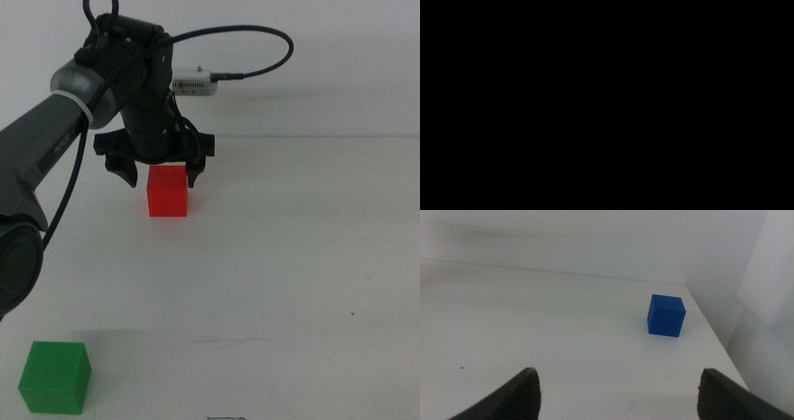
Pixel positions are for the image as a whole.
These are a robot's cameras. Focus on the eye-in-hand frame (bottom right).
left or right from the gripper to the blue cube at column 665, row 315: right
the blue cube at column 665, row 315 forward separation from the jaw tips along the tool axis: 12.0 in
